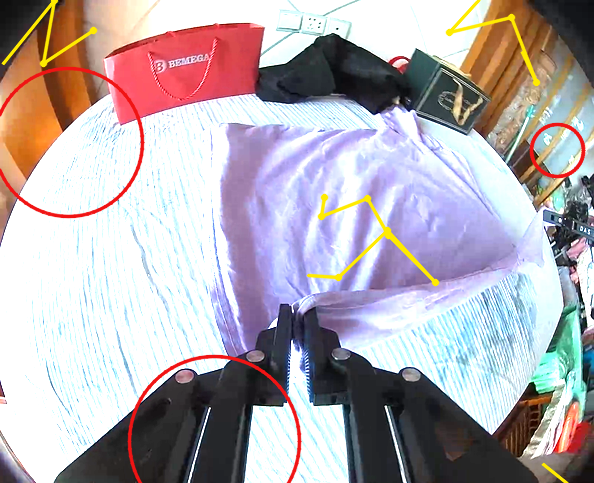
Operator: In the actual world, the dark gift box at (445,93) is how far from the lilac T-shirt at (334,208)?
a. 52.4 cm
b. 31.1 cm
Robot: a. 52.4 cm
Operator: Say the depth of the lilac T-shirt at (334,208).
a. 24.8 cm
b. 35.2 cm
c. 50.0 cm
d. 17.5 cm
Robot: a. 24.8 cm
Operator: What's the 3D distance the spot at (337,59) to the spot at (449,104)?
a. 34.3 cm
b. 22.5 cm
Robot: a. 34.3 cm
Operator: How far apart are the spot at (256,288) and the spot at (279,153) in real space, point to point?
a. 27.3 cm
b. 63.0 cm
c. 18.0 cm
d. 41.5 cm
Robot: c. 18.0 cm
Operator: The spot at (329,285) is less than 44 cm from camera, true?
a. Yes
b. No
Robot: a. Yes
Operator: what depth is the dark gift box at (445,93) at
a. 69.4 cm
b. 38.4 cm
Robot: b. 38.4 cm
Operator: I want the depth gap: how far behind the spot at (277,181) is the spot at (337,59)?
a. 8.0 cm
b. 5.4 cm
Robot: a. 8.0 cm
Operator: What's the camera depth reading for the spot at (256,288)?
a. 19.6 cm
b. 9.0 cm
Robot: a. 19.6 cm
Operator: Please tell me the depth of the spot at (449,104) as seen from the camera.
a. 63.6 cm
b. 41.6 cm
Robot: b. 41.6 cm
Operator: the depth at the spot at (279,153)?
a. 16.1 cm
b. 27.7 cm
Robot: b. 27.7 cm
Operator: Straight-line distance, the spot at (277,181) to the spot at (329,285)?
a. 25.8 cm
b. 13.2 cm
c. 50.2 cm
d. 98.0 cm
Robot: b. 13.2 cm
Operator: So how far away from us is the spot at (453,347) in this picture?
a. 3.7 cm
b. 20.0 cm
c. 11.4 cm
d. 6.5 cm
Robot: b. 20.0 cm
